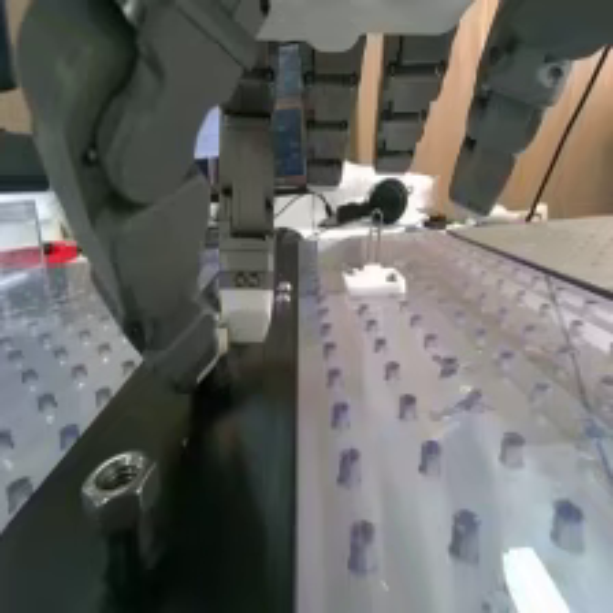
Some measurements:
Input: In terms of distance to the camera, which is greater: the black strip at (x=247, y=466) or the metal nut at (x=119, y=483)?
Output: the black strip
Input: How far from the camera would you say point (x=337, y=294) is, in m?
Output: 0.260 m
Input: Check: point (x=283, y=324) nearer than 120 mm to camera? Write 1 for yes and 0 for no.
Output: 0
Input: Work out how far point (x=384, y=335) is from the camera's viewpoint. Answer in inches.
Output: 7.5 in
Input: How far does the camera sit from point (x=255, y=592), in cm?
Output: 7.0 cm
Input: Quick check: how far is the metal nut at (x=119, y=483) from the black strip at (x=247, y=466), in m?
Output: 0.032 m
